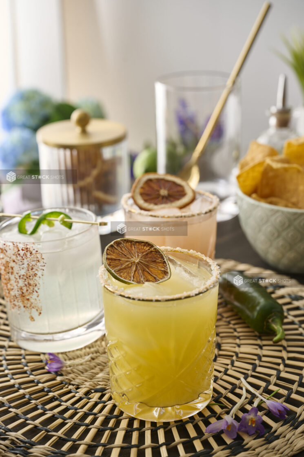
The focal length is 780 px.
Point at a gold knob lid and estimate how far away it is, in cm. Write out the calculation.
Pixel: (81, 132)
Edge pixels: (36, 134), (126, 131)
Span in the image = √((126 - 36)² + (134 - 131)²) = 90 px
True span ≈ 9.8 cm
Distance = focal length × true span / span in the image = 780 × 9.8 / 90 = 84.9 cm
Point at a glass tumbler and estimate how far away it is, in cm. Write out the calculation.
Pixel: (162, 340)
Edge pixels: (150, 420), (177, 248)
Span in the image = √((177 - 150)² + (420 - 248)²) = 174 px
True span ≈ 12.3 cm
Distance = focal length × true span / span in the image = 780 × 12.3 / 174 = 55.1 cm
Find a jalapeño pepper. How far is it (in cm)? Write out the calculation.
Pixel: (253, 303)
Edge pixels: (223, 274), (284, 335)
Span in the image = √((284 - 223)² + (335 - 274)²) = 86 px
True span ≈ 7.4 cm
Distance = focal length × true span / span in the image = 780 × 7.4 / 86 = 67.1 cm
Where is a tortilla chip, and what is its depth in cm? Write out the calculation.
Pixel: (274, 201)
Edge pixels: (250, 196), (296, 206)
Span in the image = √((296 - 250)² + (206 - 196)²) = 47 px
True span ≈ 4.4 cm
Distance = focal length × true span / span in the image = 780 × 4.4 / 47 = 73.0 cm
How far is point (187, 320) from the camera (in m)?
0.541
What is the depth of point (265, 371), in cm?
60.9
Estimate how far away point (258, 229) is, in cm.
73.0
